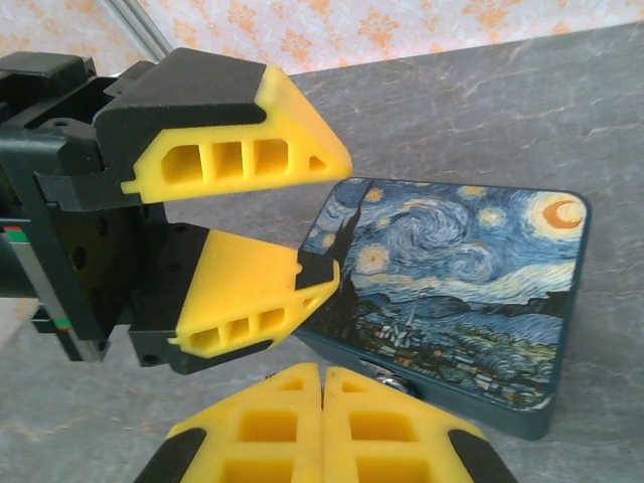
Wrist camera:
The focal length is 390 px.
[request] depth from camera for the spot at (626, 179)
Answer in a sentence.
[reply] I'd estimate 293 mm.
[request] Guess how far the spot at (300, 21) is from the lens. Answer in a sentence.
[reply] It's roughly 565 mm from the lens.
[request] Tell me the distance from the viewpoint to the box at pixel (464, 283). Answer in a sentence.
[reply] It's 219 mm away.
